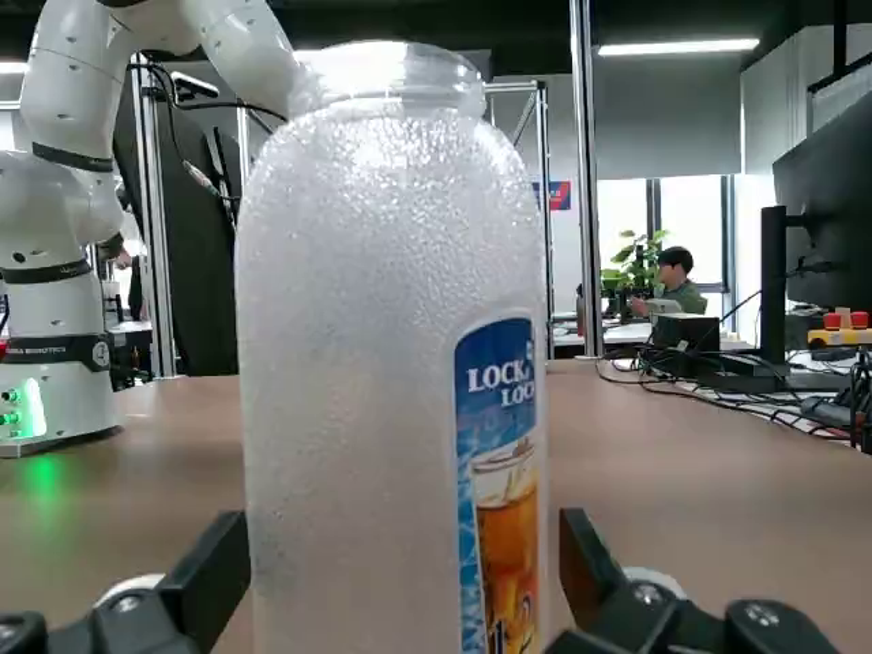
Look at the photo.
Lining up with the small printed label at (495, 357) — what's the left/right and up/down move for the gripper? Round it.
Right: 2 cm, up: 5 cm

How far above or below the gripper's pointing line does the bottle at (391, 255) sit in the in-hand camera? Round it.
Up: 7 cm

